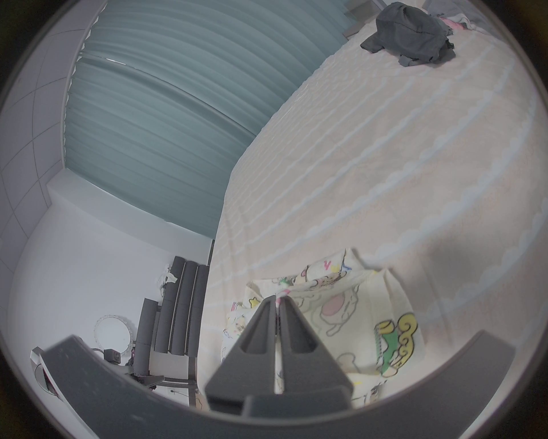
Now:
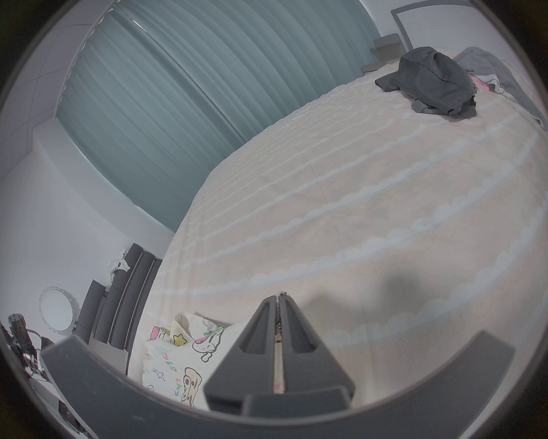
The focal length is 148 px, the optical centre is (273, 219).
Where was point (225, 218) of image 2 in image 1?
[265, 200]
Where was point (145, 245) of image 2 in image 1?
[186, 255]
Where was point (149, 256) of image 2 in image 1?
[193, 264]
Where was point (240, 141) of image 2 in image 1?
[250, 136]
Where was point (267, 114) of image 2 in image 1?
[268, 104]
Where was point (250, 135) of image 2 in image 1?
[258, 127]
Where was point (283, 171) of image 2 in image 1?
[305, 147]
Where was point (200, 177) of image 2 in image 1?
[222, 179]
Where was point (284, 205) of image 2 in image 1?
[315, 173]
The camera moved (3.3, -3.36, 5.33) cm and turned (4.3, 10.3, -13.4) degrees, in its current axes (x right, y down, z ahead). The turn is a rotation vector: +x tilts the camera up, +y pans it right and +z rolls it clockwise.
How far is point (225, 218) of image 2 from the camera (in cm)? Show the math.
Same point in image 1: (265, 200)
Lens distortion: small
With the camera's turn undone = (265, 200) rotated by (-4.3, -10.3, 13.4) degrees = (242, 206)
Shift in x = 242 - 225 = 17 px
Pixels from centre = 242 - 273 = -31 px
Depth = (focal length * move right - pixels from centre * move ahead) / shift = (148 * 3.3 - (-31) * 5.33) / 17 = (488.4 - (-165.23)) / 17 = 653.63 / 17 = 38.4 cm
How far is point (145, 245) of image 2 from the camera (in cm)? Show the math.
Same point in image 1: (186, 255)
Lens distortion: too large to triangulate
Depth by eye ~ 152.8 cm
